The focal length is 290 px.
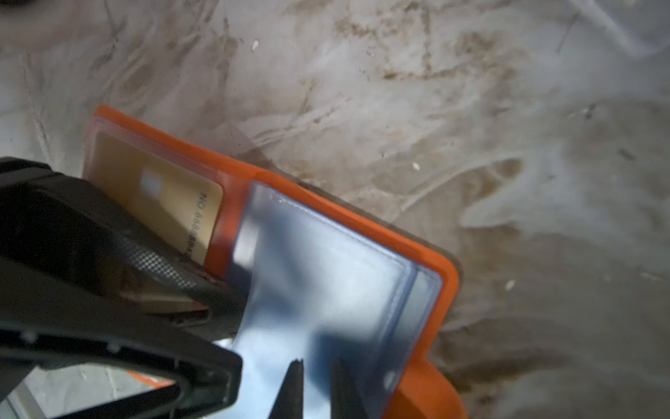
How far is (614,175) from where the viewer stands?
0.073m

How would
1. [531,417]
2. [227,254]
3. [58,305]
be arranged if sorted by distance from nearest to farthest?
[58,305] < [531,417] < [227,254]

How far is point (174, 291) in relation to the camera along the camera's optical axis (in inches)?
4.14

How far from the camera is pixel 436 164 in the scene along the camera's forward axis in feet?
0.288

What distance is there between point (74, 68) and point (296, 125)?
157 millimetres

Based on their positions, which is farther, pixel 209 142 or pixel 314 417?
pixel 209 142

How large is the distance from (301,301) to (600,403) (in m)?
0.084

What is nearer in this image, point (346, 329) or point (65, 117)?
point (346, 329)

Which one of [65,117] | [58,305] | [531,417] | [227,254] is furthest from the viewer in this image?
[65,117]

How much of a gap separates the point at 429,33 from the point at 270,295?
0.095 metres

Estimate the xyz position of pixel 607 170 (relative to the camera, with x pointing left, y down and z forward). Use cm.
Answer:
(-6.6, -0.9, 7.3)

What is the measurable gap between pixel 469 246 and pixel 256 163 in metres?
0.080

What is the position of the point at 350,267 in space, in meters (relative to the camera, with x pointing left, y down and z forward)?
(-0.005, 0.018, 0.093)

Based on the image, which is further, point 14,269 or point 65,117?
point 65,117

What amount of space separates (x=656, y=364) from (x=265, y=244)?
108 millimetres

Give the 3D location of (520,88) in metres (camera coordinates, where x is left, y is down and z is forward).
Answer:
(-0.049, -0.030, 0.079)

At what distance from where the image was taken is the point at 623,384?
0.242 feet

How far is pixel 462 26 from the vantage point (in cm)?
8.4

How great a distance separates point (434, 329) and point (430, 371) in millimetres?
12

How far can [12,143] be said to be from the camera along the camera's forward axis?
0.194 m

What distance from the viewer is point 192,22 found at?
0.122m

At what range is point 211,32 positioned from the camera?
0.388 feet

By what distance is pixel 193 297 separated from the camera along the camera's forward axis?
0.319ft
